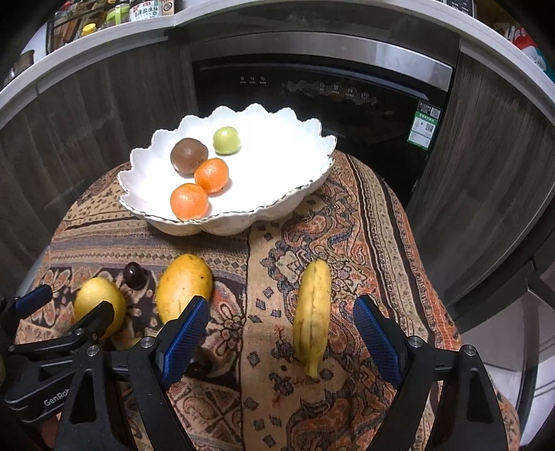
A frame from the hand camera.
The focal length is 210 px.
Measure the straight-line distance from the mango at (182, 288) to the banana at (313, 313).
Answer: 4.1 inches
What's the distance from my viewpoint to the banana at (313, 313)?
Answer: 5.9 inches
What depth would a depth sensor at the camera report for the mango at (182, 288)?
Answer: 6.2 inches
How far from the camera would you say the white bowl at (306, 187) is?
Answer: 7.2 inches
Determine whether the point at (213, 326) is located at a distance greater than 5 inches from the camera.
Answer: yes
